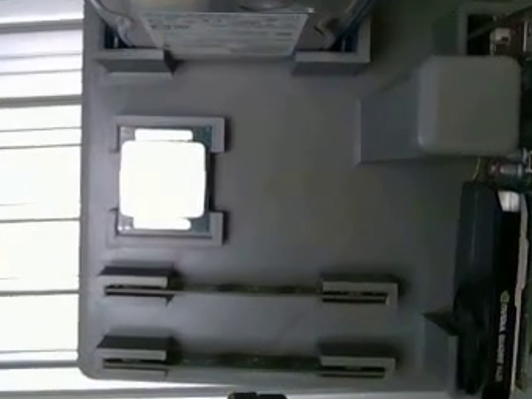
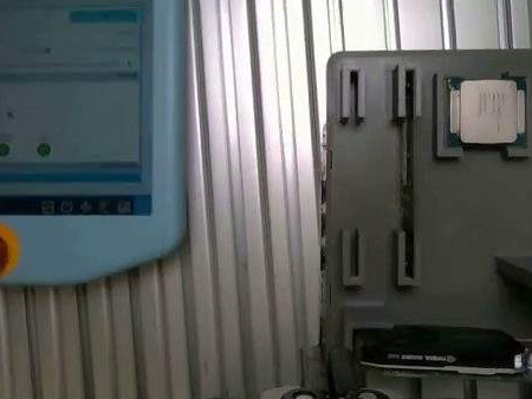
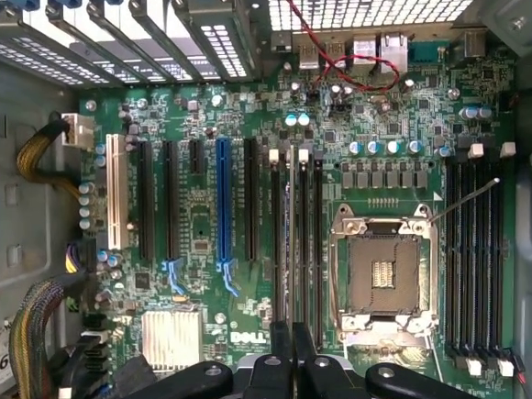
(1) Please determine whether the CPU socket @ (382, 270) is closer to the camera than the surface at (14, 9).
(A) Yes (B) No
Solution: (B) No
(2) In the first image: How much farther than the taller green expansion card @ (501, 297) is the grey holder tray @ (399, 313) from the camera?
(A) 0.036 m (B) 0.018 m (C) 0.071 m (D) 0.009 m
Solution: (C) 0.071 m
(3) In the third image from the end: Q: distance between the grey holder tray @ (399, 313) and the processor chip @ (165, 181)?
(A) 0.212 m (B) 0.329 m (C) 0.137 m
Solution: (C) 0.137 m
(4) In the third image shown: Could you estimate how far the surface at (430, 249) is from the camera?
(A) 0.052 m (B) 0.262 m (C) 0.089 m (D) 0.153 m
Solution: (B) 0.262 m
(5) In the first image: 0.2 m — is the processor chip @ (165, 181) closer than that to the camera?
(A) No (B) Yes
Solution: (A) No
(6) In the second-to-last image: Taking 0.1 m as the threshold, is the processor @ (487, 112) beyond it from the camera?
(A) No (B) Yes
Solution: (B) Yes
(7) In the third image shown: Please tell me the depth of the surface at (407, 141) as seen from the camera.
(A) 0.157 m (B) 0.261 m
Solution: (B) 0.261 m
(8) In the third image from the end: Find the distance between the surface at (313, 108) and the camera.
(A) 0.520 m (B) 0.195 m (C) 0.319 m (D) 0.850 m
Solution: (C) 0.319 m
